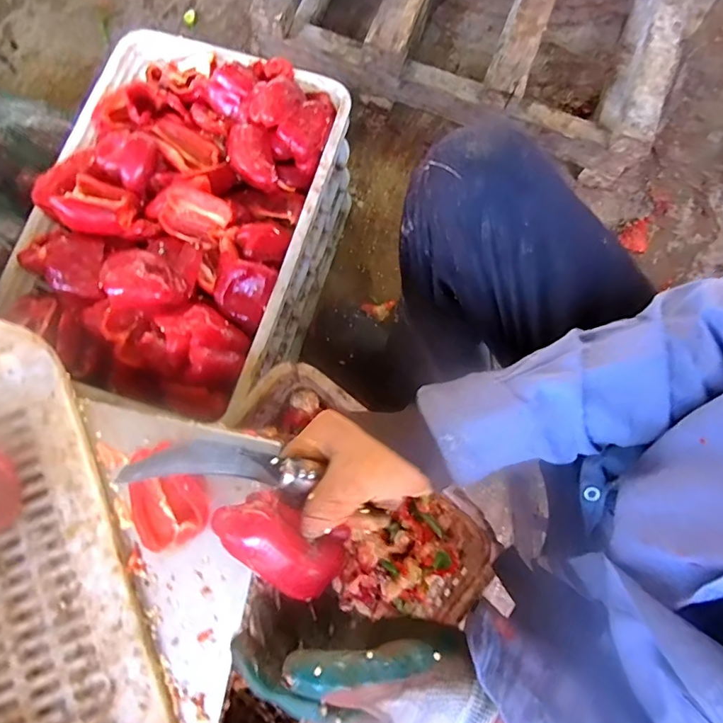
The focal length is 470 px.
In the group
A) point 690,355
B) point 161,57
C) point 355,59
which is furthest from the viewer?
point 355,59

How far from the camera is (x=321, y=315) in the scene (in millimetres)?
838

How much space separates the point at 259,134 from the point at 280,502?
485 mm

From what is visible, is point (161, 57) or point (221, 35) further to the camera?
point (221, 35)

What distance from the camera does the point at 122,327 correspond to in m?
0.572

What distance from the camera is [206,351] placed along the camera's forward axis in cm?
54.3

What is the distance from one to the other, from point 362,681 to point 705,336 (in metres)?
0.318

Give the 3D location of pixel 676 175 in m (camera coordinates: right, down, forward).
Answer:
(0.626, -0.370, 0.943)

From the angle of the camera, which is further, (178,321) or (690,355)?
(178,321)

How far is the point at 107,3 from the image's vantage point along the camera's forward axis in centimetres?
99.7

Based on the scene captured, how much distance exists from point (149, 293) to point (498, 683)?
0.488 metres

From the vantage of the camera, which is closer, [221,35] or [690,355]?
[690,355]

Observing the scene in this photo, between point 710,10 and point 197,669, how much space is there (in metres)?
1.487

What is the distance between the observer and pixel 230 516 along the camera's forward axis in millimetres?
333

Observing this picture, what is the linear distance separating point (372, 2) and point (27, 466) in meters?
1.115

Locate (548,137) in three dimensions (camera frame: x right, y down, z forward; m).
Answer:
(0.339, -0.407, 0.855)

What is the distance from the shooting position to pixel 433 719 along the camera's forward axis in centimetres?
30.8

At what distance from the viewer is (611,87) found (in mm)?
933

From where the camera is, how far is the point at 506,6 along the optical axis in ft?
3.277

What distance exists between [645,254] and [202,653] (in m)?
0.957

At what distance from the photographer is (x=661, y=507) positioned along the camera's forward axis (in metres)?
0.300

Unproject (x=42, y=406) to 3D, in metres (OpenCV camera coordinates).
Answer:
(-0.306, 0.042, 0.448)

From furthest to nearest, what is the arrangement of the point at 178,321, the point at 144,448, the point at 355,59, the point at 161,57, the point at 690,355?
the point at 355,59
the point at 161,57
the point at 178,321
the point at 144,448
the point at 690,355
